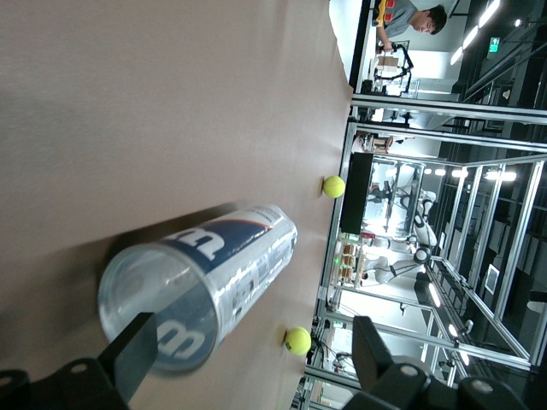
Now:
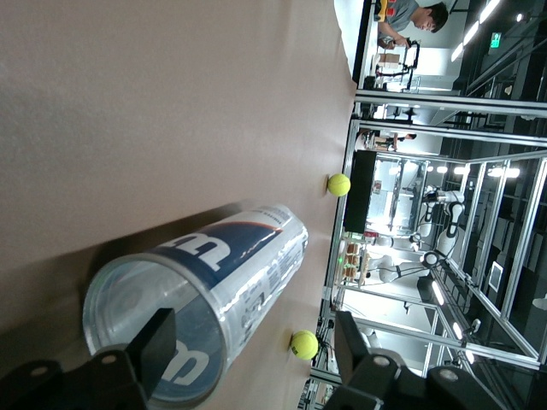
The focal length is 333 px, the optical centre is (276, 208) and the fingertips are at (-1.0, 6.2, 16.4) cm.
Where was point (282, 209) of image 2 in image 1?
[274, 209]
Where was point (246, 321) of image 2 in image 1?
[236, 304]
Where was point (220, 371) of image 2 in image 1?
[213, 344]
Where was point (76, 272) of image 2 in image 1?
[94, 258]
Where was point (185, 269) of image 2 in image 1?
[186, 257]
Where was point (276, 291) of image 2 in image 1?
[265, 282]
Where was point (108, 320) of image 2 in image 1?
[119, 301]
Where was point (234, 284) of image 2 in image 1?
[227, 271]
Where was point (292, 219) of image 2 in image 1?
[283, 219]
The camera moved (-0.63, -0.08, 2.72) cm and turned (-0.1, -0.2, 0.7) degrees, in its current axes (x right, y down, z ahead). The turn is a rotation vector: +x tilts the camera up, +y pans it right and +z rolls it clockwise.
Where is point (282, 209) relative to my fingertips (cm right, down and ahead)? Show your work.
Match in image 1: (274, 209)
Lens distortion: small
Corrected for the turn = (274, 209) rotated by (0.1, 0.2, -0.7) degrees = (275, 208)
Parallax in x = 275 - 282 = -7 px, too small to triangulate
Estimated depth: about 29.4 cm
Right of the camera = (x - centre x) * depth / focal length = (282 - 276) * 29.4 / 333 = 0.5 cm
Down from the camera = (y - centre y) * depth / focal length = (209 - 208) * 29.4 / 333 = 0.1 cm
Offset = (right, down, depth) - fingertips = (0.5, 0.1, 29.4) - (-1.0, 6.2, 16.4) = (1.5, -6.1, 13.0) cm
Between the fingers? no
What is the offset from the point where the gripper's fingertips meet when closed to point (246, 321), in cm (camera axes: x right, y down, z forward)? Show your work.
Match in image 1: (236, 304)
Lens distortion: small
Corrected for the turn = (236, 304) rotated by (0.1, 0.2, -0.7) degrees = (238, 304)
Parallax in y = 304 - 321 = -17 px
Pixels from centre = 304 - 208 = 96 px
Depth = (focal length * move down - pixels from centre * move ahead) / parallax = (333 * (-0.08) - 96 * 2.72) / (-17) = (-26.64 - 261.12) / (-17) = -287.76 / (-17) = 16.9 cm
Right of the camera = (x - centre x) * depth / focal length = (246 - 276) * 16.9 / 333 = -1.5 cm
Down from the camera = (y - centre y) * depth / focal length = (321 - 208) * 16.9 / 333 = 5.7 cm
Offset = (right, down, depth) - fingertips = (-1.5, 5.7, 16.9) - (-1.0, 6.2, 16.4) = (-0.5, -0.5, 0.5) cm
Between the fingers? maybe
